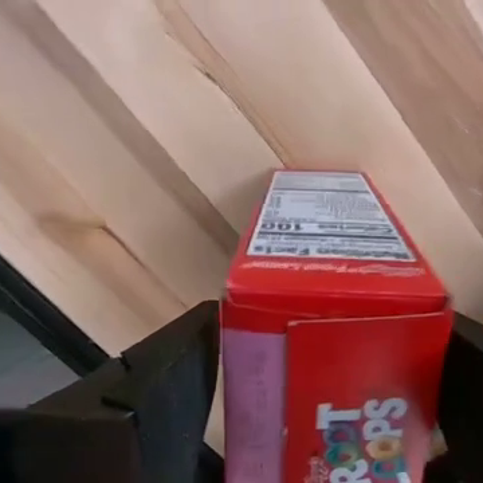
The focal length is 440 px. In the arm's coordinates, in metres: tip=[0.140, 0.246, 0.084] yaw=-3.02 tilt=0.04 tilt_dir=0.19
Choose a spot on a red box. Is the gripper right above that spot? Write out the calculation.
Red box: at (336, 310)
Going straight down, the gripper lands at: (324, 316)
Gap right in the picture ≈ 0.001 m
Gap up in the picture ≈ 0.016 m
Picture right, in the arm's axes = (cos(yaw), sin(yaw)) = (cos(-3.02), sin(-3.02)) = (-0.993, -0.121)
Picture up, in the arm's axes = (-sin(yaw), cos(yaw)) = (0.121, -0.993)
Move = gap right × picture right + gap up × picture up = 0.001 × (-0.993, -0.121) + 0.016 × (0.121, -0.993) = (0.001, -0.016) m
New position = tip + move = (0.140, 0.246) + (0.001, -0.016) = (0.141, 0.230) m
Distance to move = √(0.001² + (-0.016)²) = 0.016 m
Lined up (within 0.02 m)? 0.016 < 0.02, so yes
